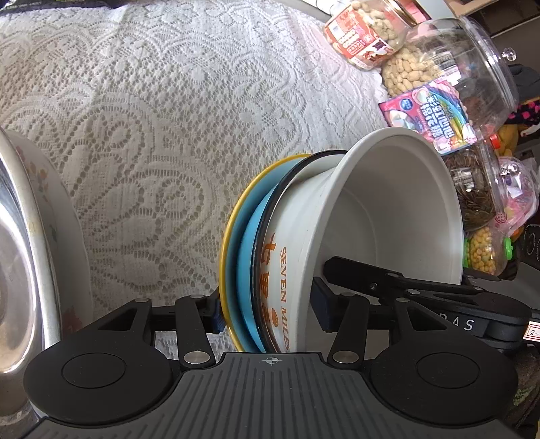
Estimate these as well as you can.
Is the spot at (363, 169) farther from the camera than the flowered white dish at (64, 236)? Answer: Yes
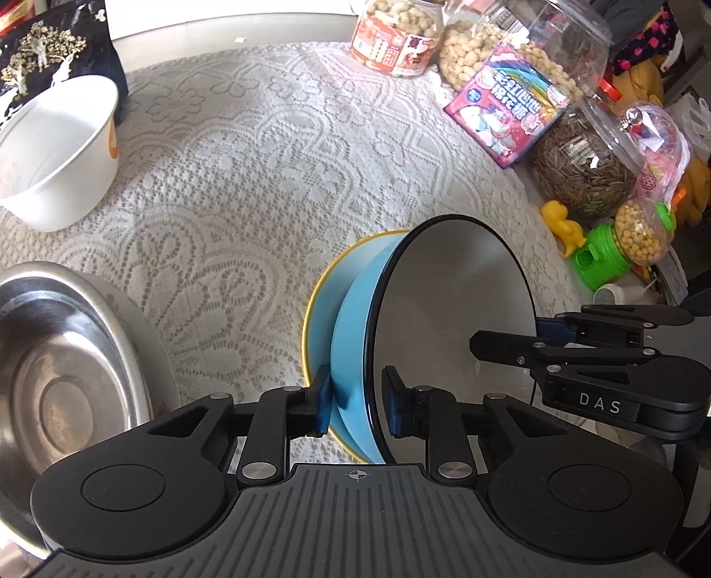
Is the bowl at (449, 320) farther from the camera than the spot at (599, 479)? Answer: Yes
